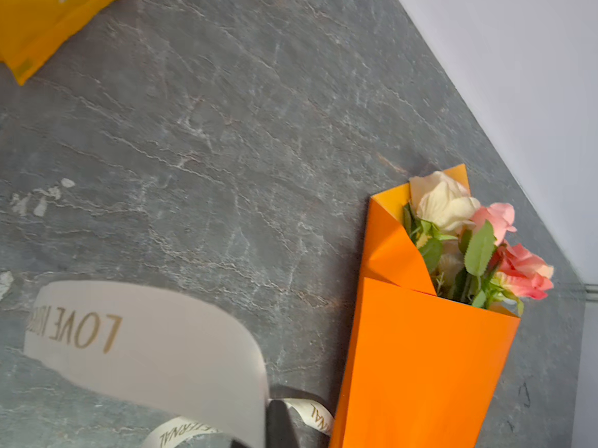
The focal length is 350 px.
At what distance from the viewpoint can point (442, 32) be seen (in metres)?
0.499

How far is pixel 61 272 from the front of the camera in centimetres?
20.3

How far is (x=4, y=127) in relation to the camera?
0.189 meters

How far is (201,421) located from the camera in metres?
0.083

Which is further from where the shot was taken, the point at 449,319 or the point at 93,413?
the point at 449,319

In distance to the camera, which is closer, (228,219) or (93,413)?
(93,413)

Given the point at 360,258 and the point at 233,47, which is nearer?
the point at 233,47

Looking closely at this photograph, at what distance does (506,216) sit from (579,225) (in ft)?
1.388

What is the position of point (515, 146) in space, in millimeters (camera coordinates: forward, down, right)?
(615, -117, 345)

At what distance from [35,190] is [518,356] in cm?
69.4

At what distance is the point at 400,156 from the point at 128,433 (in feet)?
1.263

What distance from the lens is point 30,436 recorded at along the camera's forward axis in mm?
187

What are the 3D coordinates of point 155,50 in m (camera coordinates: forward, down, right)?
(0.253, -0.123, -0.110)

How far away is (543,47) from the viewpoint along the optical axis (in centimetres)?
48.7

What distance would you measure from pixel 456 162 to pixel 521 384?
361 millimetres

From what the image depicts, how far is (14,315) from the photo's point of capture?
0.185 m

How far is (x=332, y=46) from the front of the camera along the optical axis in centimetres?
37.8
